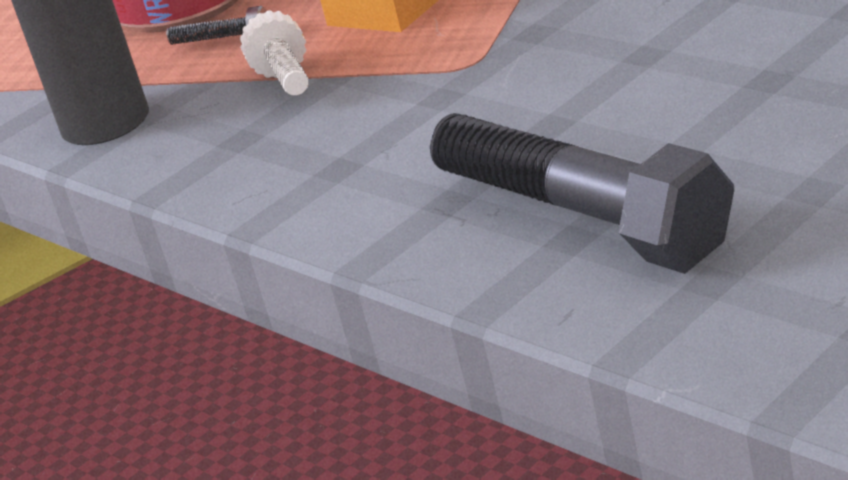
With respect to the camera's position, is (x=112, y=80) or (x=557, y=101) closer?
(x=557, y=101)

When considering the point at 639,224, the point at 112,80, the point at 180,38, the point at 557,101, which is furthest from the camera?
the point at 180,38

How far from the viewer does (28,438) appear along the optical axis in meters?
1.998

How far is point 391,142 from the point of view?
511mm

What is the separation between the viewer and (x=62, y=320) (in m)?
2.196

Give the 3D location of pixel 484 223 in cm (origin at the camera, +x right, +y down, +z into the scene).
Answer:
(1.5, -0.4, 46.3)

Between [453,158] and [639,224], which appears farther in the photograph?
[453,158]

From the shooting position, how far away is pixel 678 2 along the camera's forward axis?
0.546m

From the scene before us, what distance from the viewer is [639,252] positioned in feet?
1.403

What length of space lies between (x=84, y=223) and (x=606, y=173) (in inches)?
7.13

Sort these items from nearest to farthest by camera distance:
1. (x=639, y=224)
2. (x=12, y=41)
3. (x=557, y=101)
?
(x=639, y=224)
(x=557, y=101)
(x=12, y=41)

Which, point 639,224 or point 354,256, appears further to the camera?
point 354,256

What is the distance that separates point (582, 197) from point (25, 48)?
0.266 m

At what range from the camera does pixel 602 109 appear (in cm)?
50.0

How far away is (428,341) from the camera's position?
1.445 feet

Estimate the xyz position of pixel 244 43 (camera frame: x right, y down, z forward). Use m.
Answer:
(-0.055, -0.060, 0.555)

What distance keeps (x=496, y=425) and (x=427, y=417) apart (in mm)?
79

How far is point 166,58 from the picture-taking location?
59.3 cm

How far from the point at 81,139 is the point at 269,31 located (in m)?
0.066

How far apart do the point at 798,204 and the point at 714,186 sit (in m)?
0.029

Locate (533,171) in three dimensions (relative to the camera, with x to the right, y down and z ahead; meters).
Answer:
(0.027, -0.017, 0.447)

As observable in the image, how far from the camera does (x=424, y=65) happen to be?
1.793 ft

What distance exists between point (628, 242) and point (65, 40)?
0.197 meters
